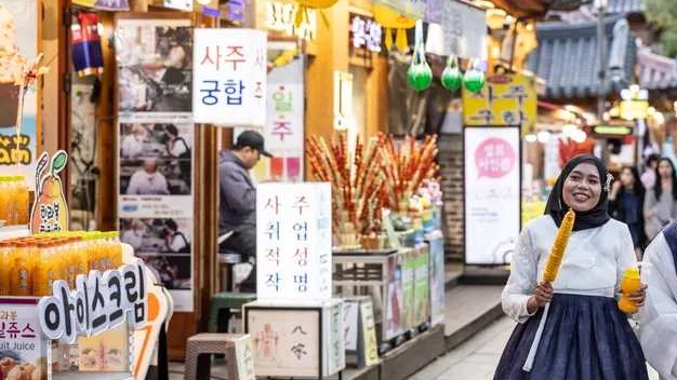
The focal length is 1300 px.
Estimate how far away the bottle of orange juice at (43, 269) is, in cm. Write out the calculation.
Edge pixels: (44, 242), (44, 296)
Actual size ~ 23.4 cm
Size in the image = 296 - 242 = 54 px
Distance = focal length * actual size / size in the image = 1300 * 23.4 / 54 = 563.3 cm
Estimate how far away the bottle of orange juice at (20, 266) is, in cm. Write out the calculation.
Edge pixels: (22, 243), (21, 296)
Actual size ~ 23.1 cm
Size in the image = sqrt((22 - 21)**2 + (296 - 243)**2) = 53 px
Distance = focal length * actual size / size in the image = 1300 * 23.1 / 53 = 566.6 cm
